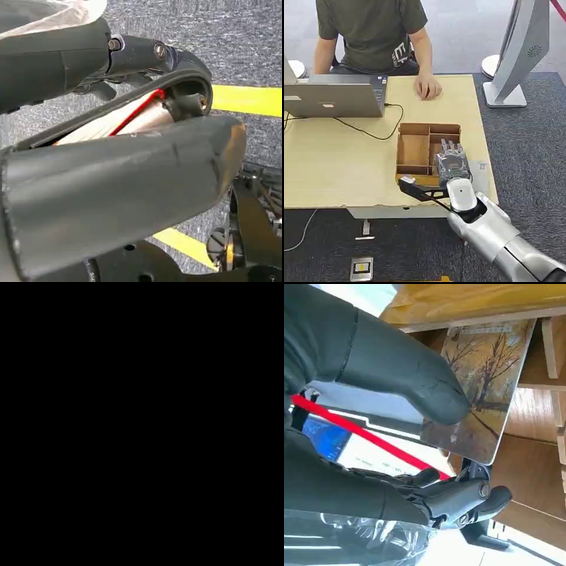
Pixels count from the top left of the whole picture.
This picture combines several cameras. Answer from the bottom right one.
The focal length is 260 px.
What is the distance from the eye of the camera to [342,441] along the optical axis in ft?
19.84

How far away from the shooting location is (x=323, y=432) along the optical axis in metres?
6.87

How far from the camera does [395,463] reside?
173.07 inches

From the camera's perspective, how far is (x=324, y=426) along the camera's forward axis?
22.971 feet

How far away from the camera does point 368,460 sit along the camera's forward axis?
196.36 inches

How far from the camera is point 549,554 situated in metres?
3.08

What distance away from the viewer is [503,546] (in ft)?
4.08

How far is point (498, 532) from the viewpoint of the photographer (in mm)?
1249
